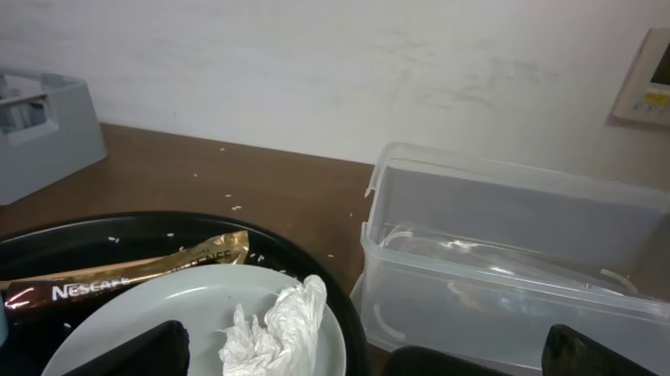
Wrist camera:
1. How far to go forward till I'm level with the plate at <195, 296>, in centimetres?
Estimated 16.8 centimetres.
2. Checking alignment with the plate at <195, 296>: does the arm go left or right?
For the plate at <195, 296>, it's left.
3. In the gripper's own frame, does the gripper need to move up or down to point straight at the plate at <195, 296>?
Shift down.
